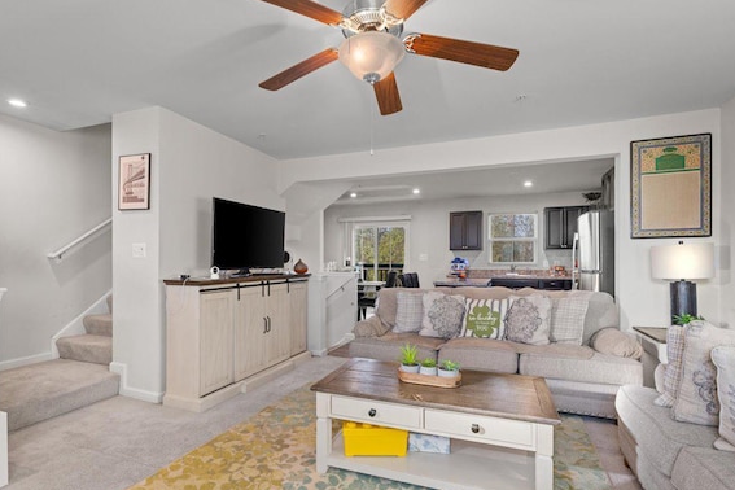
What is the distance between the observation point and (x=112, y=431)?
263 centimetres

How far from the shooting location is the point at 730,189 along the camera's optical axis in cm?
324

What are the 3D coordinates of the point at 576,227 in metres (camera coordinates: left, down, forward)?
(-3.52, -0.29, 6.86)

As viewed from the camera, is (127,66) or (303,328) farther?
(303,328)

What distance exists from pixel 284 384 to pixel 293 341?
76cm

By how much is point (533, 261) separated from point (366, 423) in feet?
20.2

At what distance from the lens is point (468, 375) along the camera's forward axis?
2438 millimetres

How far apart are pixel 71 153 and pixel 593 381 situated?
525cm

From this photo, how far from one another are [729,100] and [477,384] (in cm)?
308

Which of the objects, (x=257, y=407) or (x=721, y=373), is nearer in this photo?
(x=721, y=373)

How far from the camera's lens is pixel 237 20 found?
6.69 feet

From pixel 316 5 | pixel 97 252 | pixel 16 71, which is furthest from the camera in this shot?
pixel 97 252

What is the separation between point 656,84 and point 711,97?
65 centimetres

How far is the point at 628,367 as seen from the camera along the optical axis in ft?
9.56

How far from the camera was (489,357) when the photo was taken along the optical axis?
124 inches

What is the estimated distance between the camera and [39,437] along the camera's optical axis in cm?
249

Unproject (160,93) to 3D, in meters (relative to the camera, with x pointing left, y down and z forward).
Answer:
(1.58, -1.15, 2.96)

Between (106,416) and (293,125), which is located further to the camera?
(293,125)

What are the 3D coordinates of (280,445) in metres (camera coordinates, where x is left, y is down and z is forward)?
(0.56, 1.28, 2.46)

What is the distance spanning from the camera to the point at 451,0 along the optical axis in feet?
6.31

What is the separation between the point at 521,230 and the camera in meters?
7.52

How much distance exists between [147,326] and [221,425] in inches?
44.0

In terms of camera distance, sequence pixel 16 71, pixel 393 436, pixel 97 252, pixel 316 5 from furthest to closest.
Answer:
pixel 97 252, pixel 16 71, pixel 393 436, pixel 316 5
